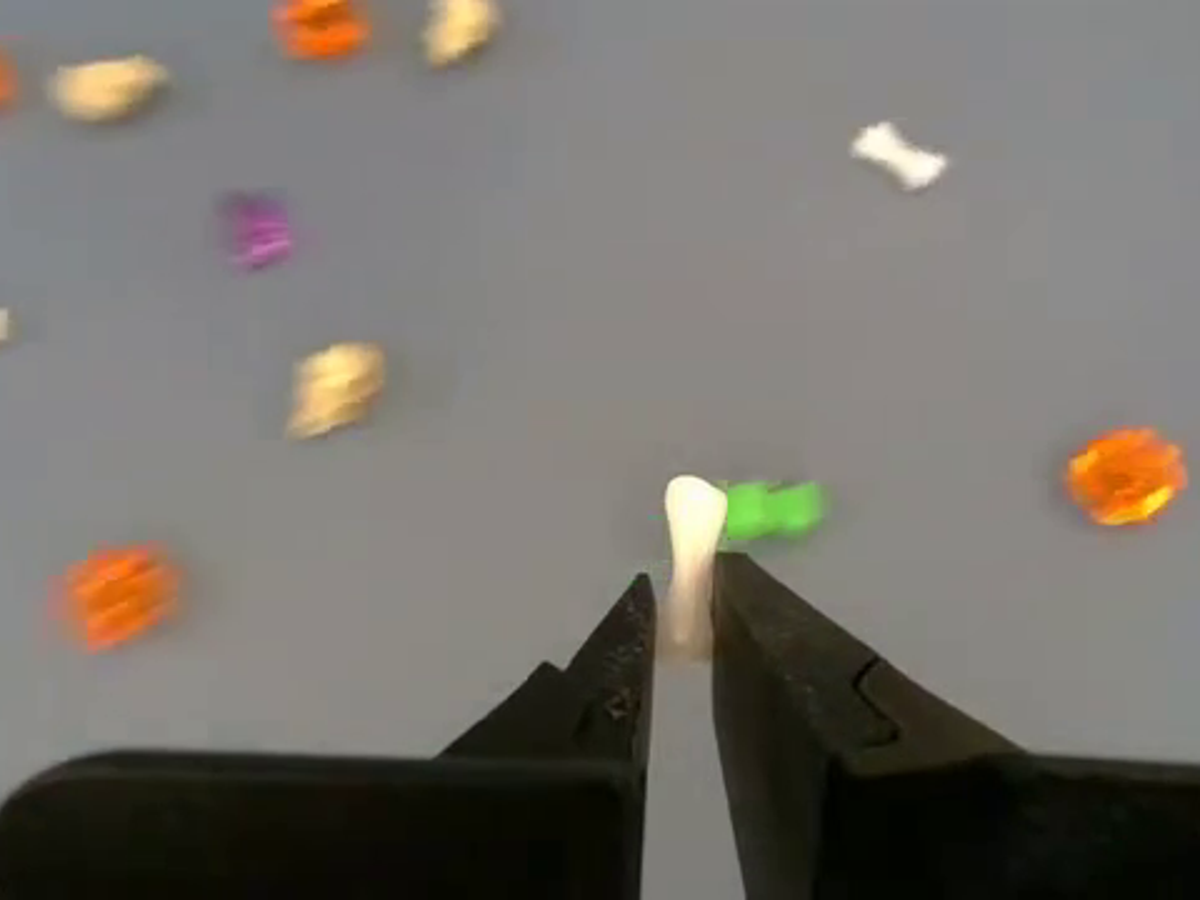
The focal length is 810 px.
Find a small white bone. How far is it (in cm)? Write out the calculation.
Position in the image: (913, 163)
Opposite edges: (861, 133), (936, 179)
Span in pixels = sqrt((936 - 861)^2 + (179 - 133)^2) = 88 px
Physical span: about 2.6 cm
Depth = focal length * physical span / span in pixels = 810 * 2.6 / 88 = 23.9 cm
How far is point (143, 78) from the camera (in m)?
0.25
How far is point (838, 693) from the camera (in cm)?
6.8
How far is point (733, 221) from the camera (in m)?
0.24
